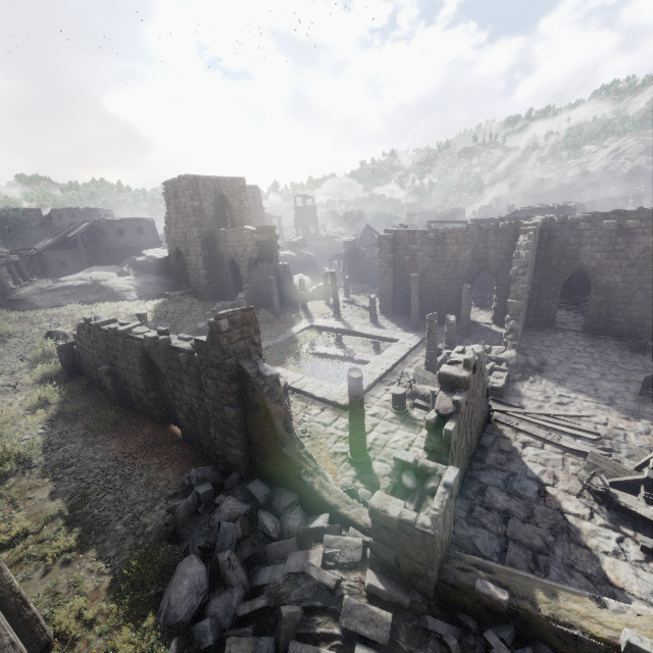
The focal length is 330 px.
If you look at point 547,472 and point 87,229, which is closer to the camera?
point 547,472

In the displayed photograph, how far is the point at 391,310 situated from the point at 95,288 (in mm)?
25910

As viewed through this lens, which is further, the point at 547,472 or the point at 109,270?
the point at 109,270

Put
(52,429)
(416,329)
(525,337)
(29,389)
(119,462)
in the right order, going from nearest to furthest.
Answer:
(119,462) < (52,429) < (29,389) < (525,337) < (416,329)

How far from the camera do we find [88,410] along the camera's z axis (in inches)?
574

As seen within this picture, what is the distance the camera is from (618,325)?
19266mm

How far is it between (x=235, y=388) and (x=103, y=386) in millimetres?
10233

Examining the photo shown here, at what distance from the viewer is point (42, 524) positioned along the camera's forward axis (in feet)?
28.8

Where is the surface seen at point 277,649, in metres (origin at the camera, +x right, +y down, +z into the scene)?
(-0.90, 5.90, 5.96)

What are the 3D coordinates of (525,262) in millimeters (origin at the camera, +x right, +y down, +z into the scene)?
(10395, -3323, 17016)

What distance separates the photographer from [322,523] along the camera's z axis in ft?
25.4

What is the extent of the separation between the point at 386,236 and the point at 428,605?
22986 mm

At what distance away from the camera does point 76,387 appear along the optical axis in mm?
16500

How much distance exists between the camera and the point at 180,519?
28.9ft

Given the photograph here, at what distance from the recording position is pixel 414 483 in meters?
6.88

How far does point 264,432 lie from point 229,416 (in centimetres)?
113

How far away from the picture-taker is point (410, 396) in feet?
49.1

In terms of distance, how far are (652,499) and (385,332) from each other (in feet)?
50.4

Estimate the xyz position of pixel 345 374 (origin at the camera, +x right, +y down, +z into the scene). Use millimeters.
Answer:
(1045, 2683, 18078)

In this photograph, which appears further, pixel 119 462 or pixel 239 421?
pixel 119 462

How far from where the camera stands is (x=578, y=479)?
32.2ft

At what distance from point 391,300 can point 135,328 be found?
19.5 metres

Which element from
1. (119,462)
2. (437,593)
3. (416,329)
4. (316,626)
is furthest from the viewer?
(416,329)
